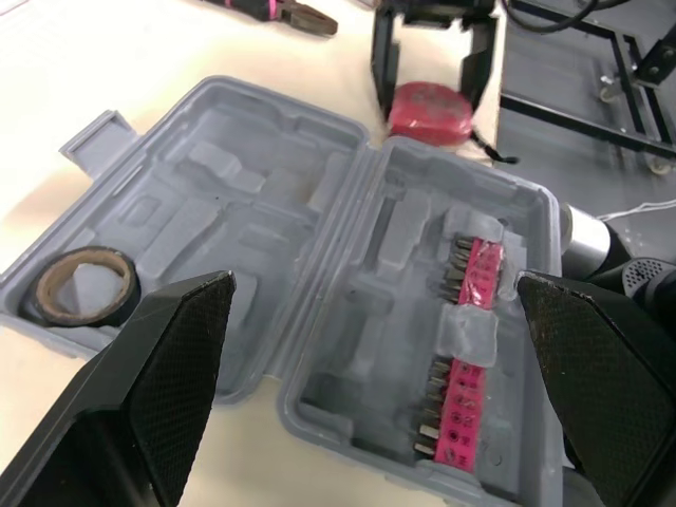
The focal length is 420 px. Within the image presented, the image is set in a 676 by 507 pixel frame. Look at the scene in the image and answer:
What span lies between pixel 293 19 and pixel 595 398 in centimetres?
38.2

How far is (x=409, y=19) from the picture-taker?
0.288m

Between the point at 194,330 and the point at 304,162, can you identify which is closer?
the point at 194,330

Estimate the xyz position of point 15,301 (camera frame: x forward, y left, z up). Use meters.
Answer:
(0.172, 0.136, -0.020)

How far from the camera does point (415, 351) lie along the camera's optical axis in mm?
197

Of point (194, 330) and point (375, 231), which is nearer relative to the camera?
point (194, 330)

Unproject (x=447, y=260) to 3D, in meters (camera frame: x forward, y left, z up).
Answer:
(0.230, -0.060, -0.004)

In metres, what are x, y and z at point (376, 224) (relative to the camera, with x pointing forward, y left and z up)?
(0.230, -0.021, 0.016)

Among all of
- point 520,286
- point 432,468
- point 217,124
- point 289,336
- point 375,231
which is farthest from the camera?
point 217,124

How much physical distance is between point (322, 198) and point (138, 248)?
99mm

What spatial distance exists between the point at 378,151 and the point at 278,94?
7.7cm

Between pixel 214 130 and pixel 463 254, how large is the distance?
17.0cm

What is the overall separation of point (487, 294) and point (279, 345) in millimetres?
107

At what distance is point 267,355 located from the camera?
17.5 cm

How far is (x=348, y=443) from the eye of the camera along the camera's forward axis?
154mm

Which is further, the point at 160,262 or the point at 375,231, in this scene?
the point at 375,231

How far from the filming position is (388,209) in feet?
0.780

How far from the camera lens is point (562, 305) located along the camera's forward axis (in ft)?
0.273

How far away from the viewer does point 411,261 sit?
22.4 cm

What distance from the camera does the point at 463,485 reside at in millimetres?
152

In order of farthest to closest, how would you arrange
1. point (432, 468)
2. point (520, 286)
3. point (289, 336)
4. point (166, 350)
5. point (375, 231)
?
point (375, 231) → point (289, 336) → point (432, 468) → point (520, 286) → point (166, 350)

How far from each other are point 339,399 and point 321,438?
0.025 meters

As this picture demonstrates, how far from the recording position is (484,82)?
29.8cm
